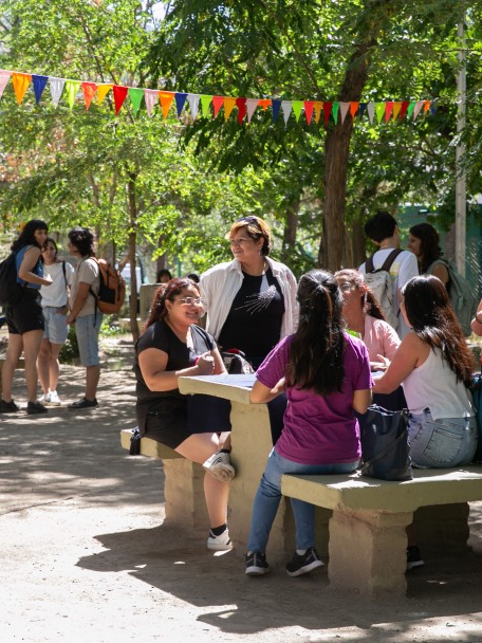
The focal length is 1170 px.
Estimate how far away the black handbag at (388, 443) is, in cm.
512.5
